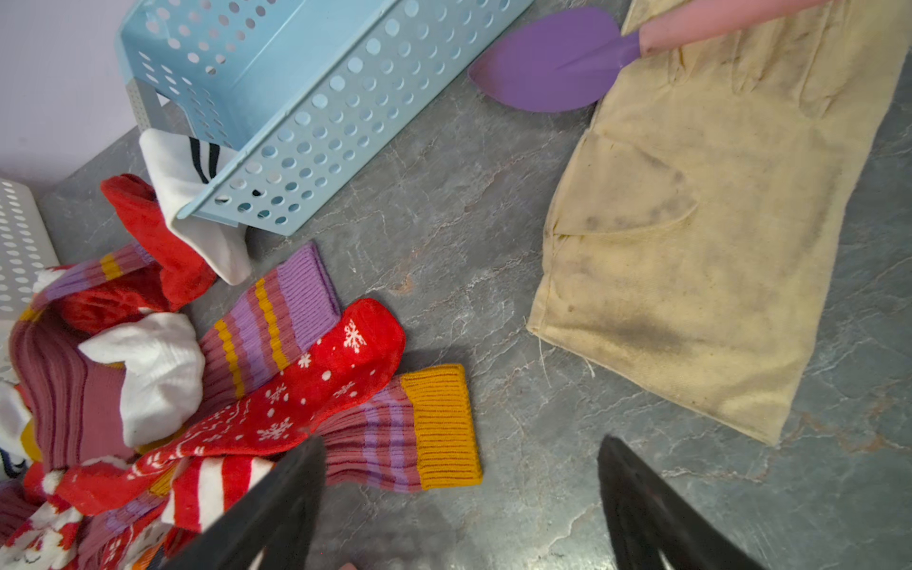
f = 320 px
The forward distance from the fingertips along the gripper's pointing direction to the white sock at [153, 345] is 0.15 metres.
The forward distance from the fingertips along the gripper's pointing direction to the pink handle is 0.15 metres.
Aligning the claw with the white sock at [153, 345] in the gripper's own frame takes 0.26 metres to the left and 0.08 metres down.
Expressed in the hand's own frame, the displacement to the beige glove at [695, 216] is 0.13 metres to the right, 0.04 metres up and 0.11 metres forward.
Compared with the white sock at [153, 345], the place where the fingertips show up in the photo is lower.
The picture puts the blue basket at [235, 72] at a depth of 0.32 metres.
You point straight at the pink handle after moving 0.13 metres to the right and 0.13 metres up.
